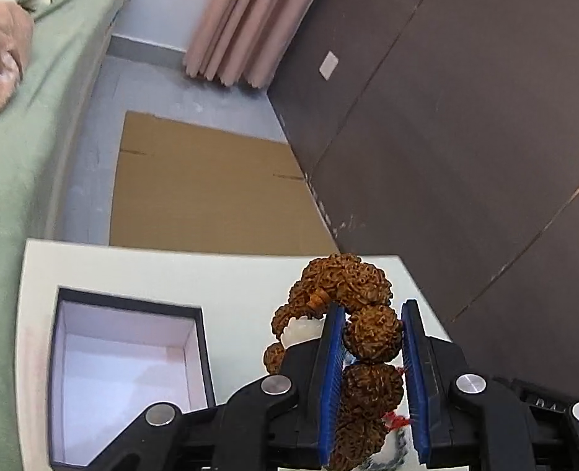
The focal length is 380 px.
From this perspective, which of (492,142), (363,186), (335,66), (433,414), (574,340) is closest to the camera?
(433,414)

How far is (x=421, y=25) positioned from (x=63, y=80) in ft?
3.17

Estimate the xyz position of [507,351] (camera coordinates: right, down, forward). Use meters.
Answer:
(0.451, 0.257, 0.689)

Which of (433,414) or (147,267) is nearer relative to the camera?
(433,414)

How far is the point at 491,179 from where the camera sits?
759mm

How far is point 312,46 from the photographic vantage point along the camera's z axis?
1512mm

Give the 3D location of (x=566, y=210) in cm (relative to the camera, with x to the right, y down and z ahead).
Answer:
(53.0, -4.4, 59.6)

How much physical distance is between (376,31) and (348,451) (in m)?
1.31

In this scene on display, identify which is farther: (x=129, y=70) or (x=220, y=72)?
(x=220, y=72)

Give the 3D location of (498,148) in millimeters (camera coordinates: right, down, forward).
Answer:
(460, -195, 743)

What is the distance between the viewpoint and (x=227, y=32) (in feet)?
4.72

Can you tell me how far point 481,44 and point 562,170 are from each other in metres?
0.41

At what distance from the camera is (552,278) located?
2.016ft

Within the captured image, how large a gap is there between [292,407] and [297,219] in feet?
3.87

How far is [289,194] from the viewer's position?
4.384 ft

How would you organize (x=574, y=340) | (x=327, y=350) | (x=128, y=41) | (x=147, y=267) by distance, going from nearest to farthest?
(x=327, y=350) < (x=147, y=267) < (x=574, y=340) < (x=128, y=41)

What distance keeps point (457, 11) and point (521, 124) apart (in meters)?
0.42

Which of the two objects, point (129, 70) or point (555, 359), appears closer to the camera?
point (555, 359)

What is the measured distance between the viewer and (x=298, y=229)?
122.1cm

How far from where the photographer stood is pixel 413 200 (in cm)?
96.6

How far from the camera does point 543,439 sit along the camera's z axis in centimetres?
5.8

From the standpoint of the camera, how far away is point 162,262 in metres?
0.35

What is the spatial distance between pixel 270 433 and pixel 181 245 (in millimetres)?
952
